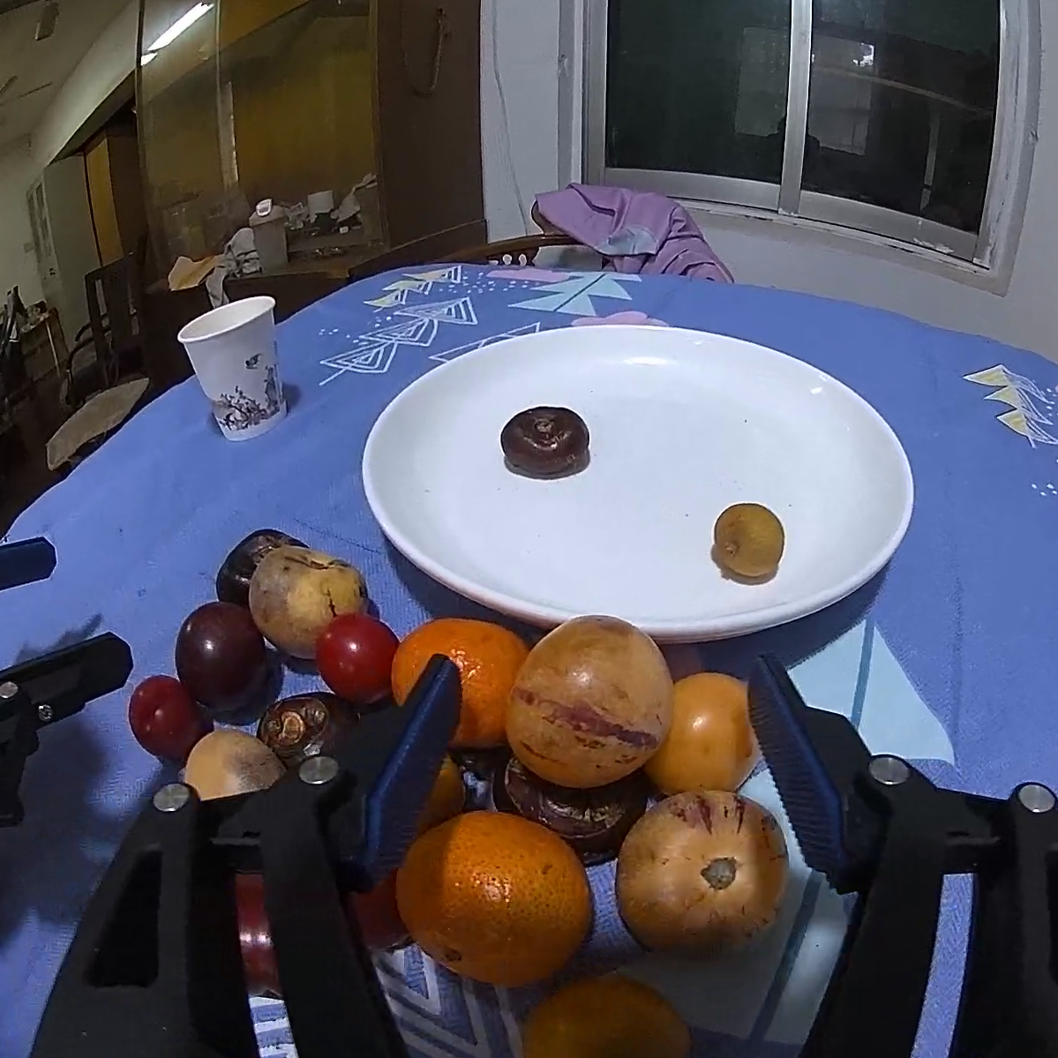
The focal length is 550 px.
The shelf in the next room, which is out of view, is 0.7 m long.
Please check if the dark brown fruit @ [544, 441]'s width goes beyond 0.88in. yep
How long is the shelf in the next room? 0.7 m long
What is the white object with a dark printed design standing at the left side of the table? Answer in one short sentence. It is a paper cup.
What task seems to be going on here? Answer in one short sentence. A gripper seems to be sorting or picking up fruit from a table.
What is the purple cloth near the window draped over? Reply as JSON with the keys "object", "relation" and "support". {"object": "purple cloth", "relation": "on", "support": "chair"}
